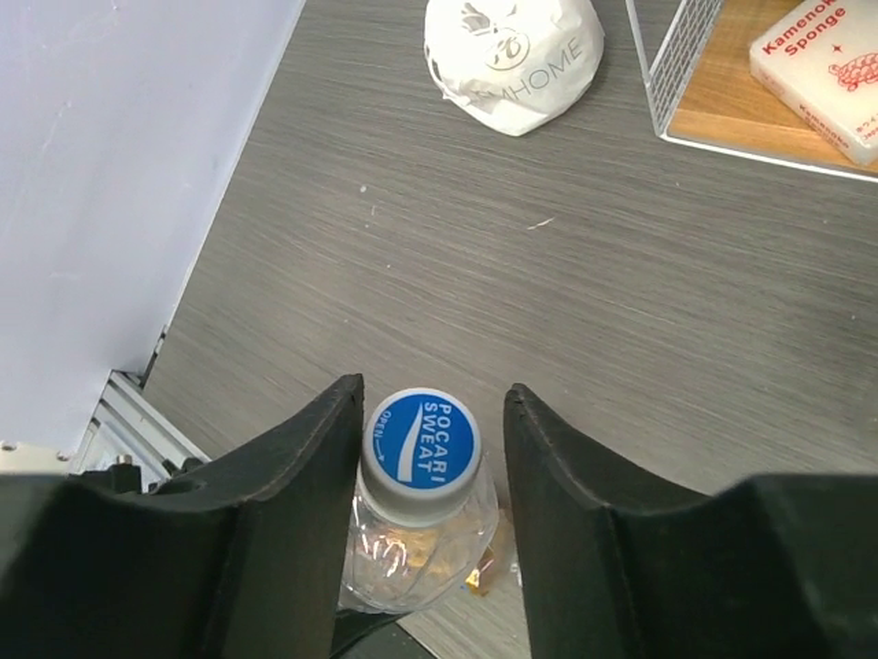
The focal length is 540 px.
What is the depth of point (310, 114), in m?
0.631
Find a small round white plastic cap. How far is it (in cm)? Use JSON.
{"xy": [421, 440], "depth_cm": 13.0}
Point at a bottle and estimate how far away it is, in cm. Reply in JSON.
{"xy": [425, 514], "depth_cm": 13.1}
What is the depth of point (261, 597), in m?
0.071
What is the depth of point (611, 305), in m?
0.427
